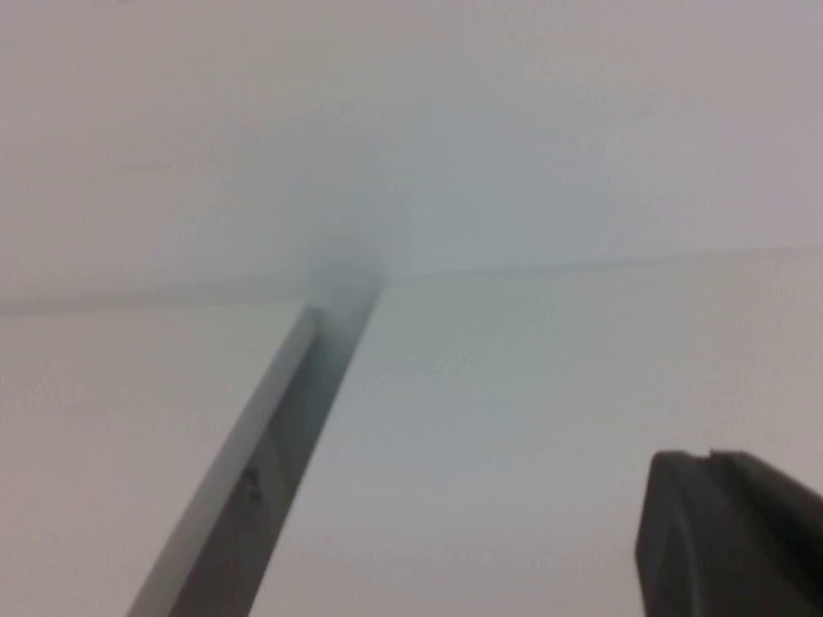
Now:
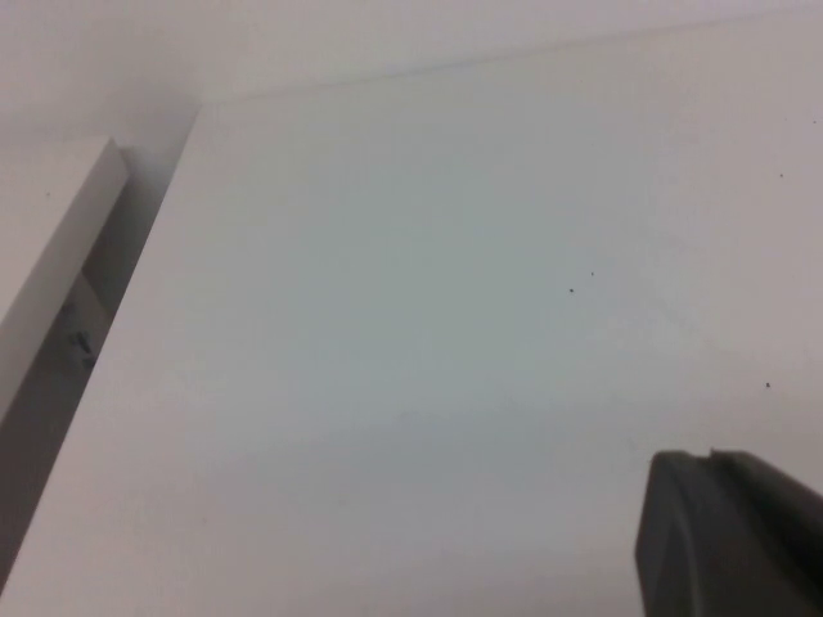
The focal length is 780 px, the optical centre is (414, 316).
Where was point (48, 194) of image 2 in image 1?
[260, 359]
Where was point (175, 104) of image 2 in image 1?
[362, 278]
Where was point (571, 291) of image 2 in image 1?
hidden
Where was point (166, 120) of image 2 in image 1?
[353, 290]
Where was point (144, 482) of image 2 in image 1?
out of view
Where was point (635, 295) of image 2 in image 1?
hidden
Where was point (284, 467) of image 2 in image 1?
out of view
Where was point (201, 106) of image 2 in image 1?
[383, 279]
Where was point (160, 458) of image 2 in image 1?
out of view
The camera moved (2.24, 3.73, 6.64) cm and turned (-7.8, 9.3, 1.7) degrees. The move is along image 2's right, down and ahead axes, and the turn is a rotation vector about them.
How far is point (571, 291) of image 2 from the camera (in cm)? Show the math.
Match in image 1: hidden, so can't triangulate
Estimated depth ≈ 36.3 cm
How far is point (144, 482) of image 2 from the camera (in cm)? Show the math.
Match in image 1: out of view, so can't triangulate
Estimated depth ≈ 32.1 cm
